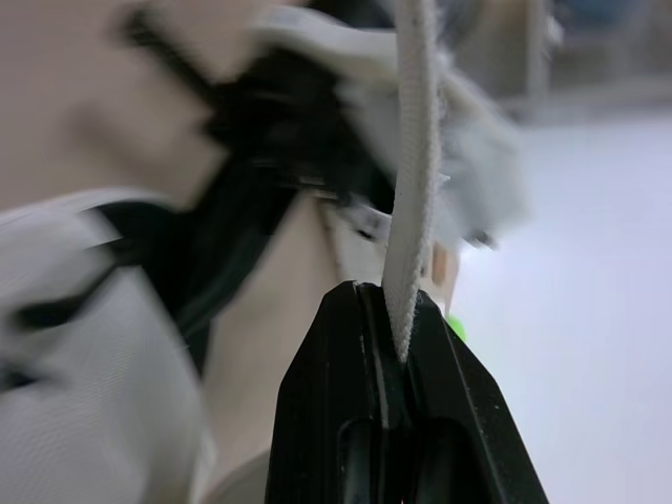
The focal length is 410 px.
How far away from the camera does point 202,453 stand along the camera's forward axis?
0.170m

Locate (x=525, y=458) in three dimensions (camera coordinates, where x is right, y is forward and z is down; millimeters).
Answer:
(26, 55, 28)

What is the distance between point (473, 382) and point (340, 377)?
19 mm

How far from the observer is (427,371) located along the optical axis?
6.0cm

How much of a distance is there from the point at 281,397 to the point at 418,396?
2.0cm

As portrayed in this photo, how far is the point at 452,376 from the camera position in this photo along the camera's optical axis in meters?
0.060

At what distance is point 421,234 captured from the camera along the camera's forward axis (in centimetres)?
6.6

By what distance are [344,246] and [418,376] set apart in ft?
0.840

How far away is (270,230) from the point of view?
15.6cm

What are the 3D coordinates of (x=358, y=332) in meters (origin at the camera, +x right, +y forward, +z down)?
(0.003, 0.065, 0.012)

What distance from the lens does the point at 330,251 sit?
30.9cm

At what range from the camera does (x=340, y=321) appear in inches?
2.66

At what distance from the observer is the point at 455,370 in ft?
0.198

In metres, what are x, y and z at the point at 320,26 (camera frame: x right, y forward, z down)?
(-0.005, 0.123, -0.069)

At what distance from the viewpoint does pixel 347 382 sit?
0.193 feet
